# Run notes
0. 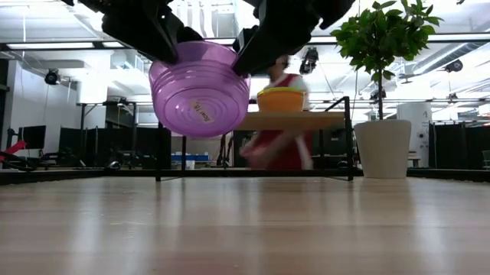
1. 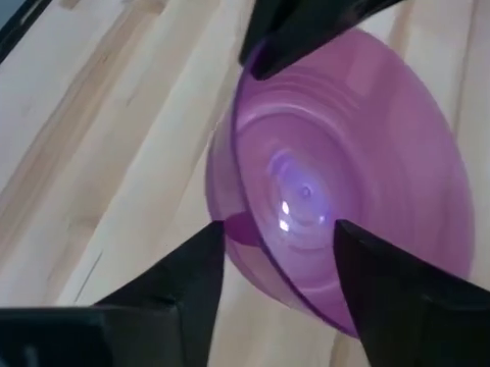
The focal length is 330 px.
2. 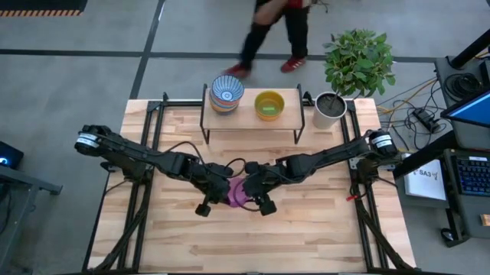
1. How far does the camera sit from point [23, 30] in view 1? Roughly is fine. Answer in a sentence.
In camera coordinates, point [23, 30] in view 1 has a depth of 28 cm.
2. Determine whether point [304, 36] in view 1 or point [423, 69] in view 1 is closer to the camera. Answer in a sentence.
Out of point [304, 36] in view 1 and point [423, 69] in view 1, closest to the camera is point [304, 36] in view 1.
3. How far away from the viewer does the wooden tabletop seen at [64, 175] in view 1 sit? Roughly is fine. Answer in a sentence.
From where the picture was taken, the wooden tabletop seen at [64, 175] in view 1 is about 24 cm away.
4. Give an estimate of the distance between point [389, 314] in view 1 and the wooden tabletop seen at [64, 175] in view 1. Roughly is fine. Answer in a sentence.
Measured in 3D, the distance from point [389, 314] in view 1 to the wooden tabletop seen at [64, 175] in view 1 is 23 cm.
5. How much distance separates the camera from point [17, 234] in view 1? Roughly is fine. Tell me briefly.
Point [17, 234] in view 1 is at a depth of 23 cm.
